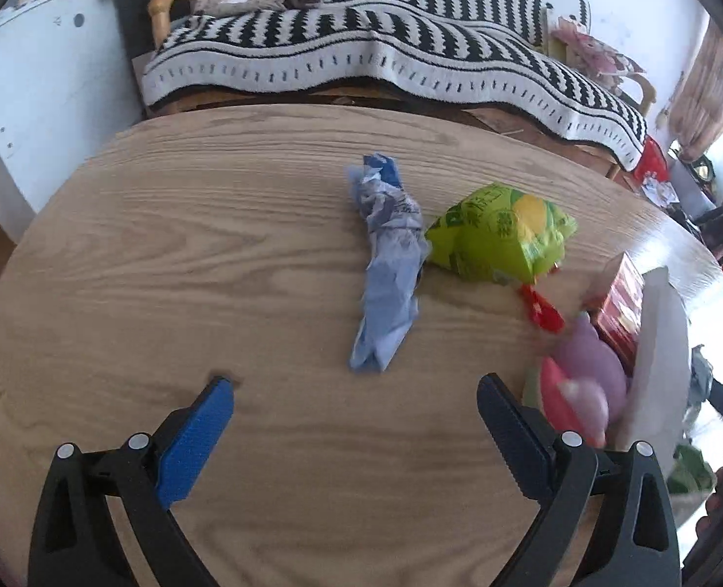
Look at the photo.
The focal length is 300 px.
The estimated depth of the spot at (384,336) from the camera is 13.9 cm.
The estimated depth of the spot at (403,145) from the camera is 24.1 cm.
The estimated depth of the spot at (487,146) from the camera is 26.2 cm.
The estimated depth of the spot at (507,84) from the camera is 58.8 cm.
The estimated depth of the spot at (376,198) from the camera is 16.3 cm.
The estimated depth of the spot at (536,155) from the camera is 27.1 cm.
